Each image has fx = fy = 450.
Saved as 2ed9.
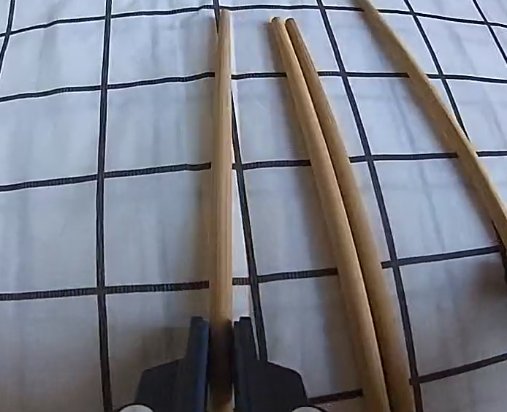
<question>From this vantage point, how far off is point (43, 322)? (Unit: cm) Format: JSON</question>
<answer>{"estimate_cm": 12.2}</answer>
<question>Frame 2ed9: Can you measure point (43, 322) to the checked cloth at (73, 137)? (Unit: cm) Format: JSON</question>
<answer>{"estimate_cm": 6.5}</answer>
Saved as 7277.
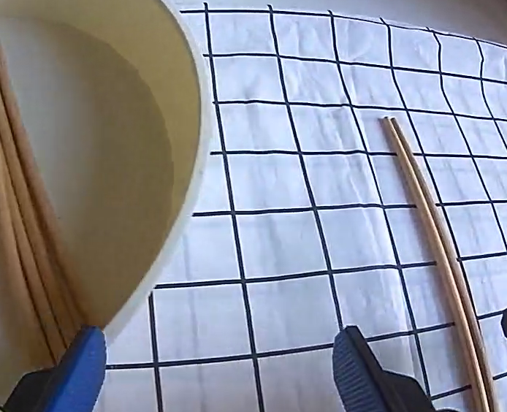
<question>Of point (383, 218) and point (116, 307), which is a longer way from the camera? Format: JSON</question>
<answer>{"estimate": "point (383, 218)"}</answer>
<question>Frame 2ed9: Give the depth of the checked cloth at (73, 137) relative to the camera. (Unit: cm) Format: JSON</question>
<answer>{"estimate_cm": 14.8}</answer>
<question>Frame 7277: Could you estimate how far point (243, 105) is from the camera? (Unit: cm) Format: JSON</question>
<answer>{"estimate_cm": 28.0}</answer>
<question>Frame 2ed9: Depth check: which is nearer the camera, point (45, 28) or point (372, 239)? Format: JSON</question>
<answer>{"estimate": "point (372, 239)"}</answer>
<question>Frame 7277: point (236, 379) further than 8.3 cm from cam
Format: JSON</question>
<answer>{"estimate": true}</answer>
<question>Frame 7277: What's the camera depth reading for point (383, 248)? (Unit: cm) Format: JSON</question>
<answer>{"estimate_cm": 25.0}</answer>
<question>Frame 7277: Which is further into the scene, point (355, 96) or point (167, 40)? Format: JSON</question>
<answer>{"estimate": "point (355, 96)"}</answer>
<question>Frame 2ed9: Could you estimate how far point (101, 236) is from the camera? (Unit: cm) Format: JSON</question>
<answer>{"estimate_cm": 13.5}</answer>
